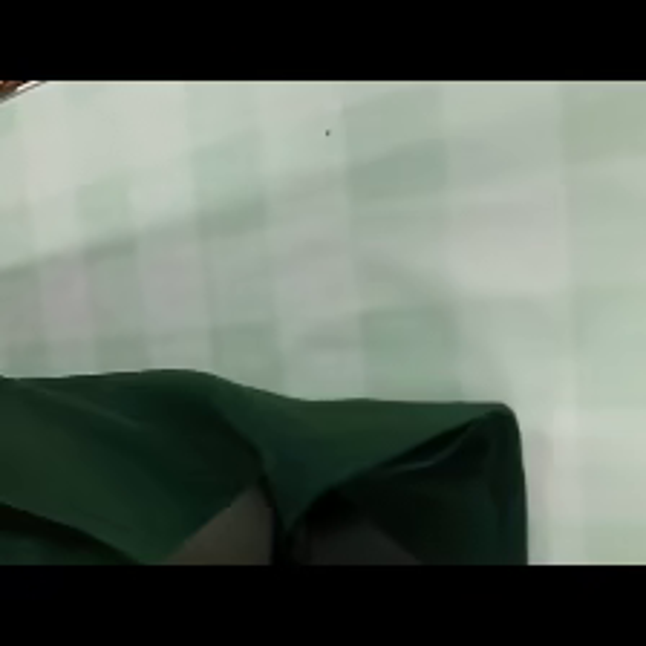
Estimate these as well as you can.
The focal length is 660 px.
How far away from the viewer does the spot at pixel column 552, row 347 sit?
22.8 centimetres
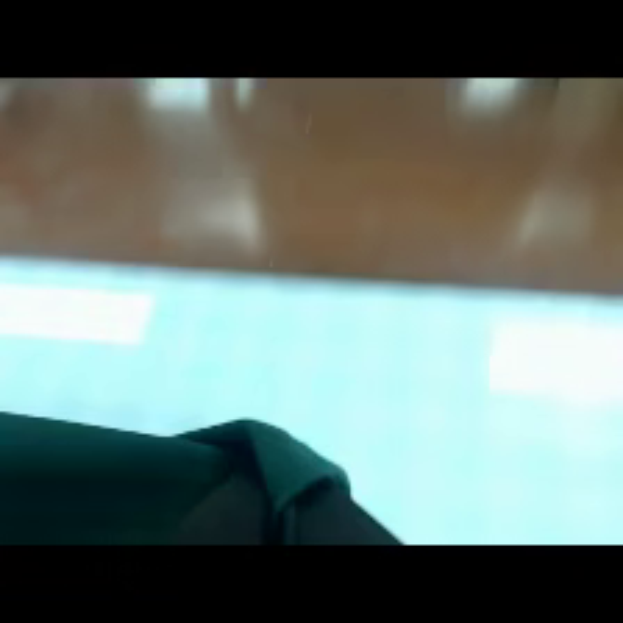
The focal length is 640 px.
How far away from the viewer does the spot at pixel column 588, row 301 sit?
75.6 centimetres
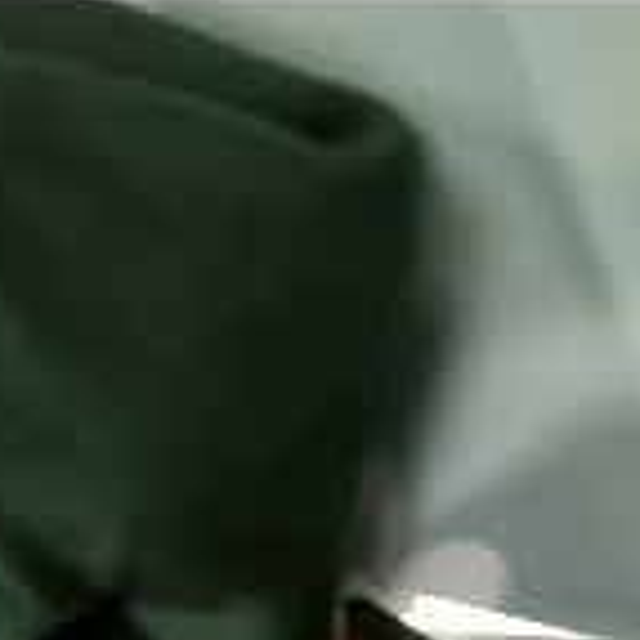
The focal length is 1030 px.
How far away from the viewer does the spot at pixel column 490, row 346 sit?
14.4 centimetres
